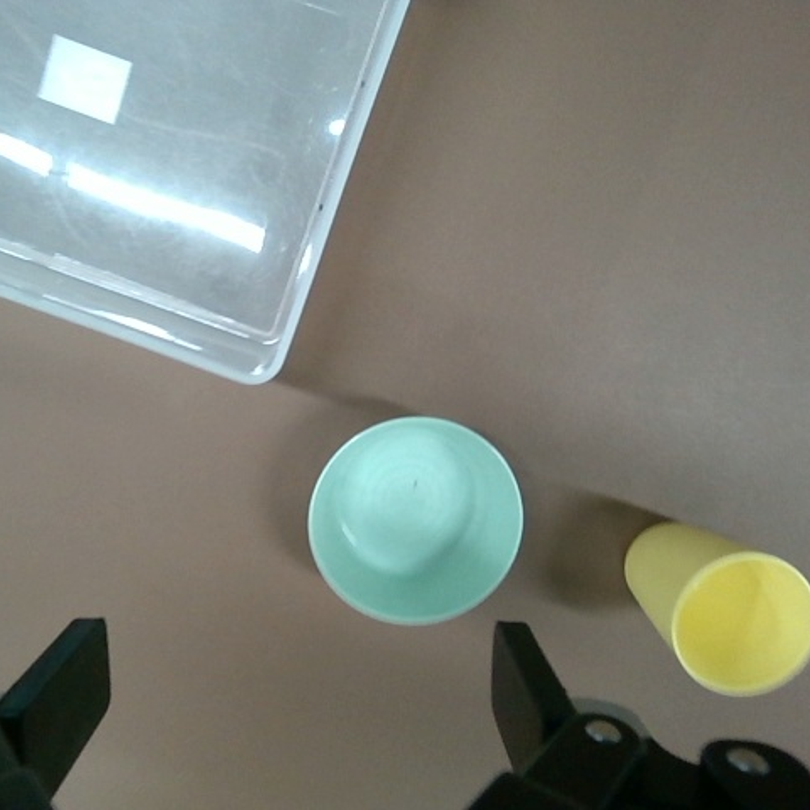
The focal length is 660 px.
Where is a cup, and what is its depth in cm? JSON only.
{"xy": [728, 610], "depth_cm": 38.1}
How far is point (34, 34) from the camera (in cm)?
36.0
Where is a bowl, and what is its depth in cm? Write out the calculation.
Pixel: (415, 518)
Edges: (307, 521), (523, 521)
Size in the image = 523 - 307 = 216 px
True size ≈ 12.4 cm
Distance = focal length · true size / size in the image = 660 · 12.4 / 216 = 37.9 cm
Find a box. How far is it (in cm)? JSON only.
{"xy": [336, 186], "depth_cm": 34.2}
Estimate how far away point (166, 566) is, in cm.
40.9
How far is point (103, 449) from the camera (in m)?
0.397
